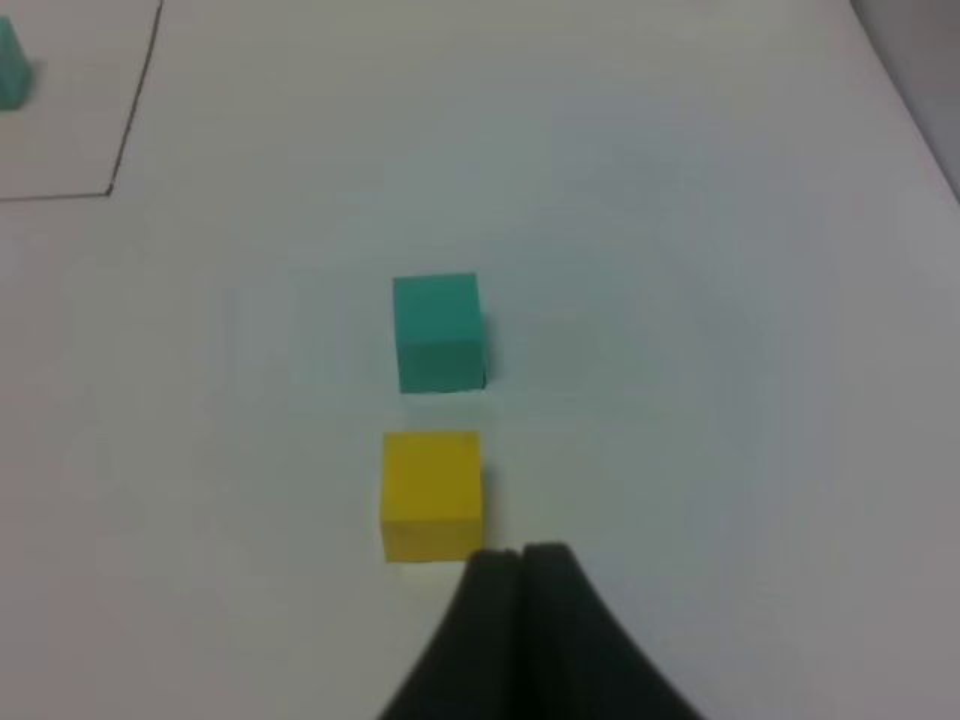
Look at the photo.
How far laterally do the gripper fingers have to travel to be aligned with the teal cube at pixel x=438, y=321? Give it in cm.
left by 1.4
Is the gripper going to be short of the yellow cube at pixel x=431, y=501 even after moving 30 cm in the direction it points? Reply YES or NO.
NO
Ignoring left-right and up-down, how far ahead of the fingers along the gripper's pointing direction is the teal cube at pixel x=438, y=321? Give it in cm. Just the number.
29.4
